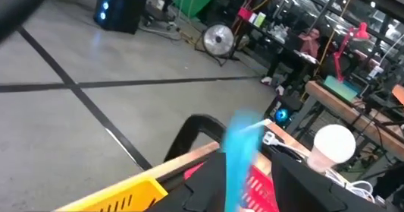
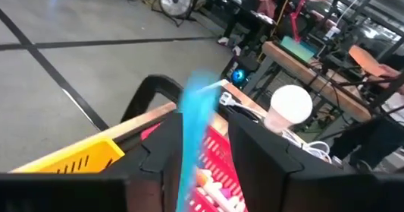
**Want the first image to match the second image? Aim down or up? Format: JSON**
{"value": "down"}

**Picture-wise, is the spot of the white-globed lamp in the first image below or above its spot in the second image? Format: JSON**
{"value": "below"}

